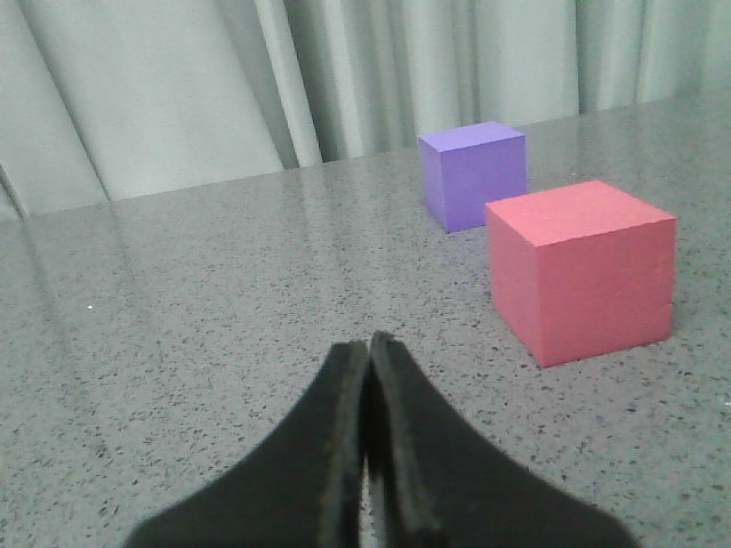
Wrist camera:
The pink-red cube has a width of 8.3 centimetres.
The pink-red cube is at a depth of 22.7 centimetres.
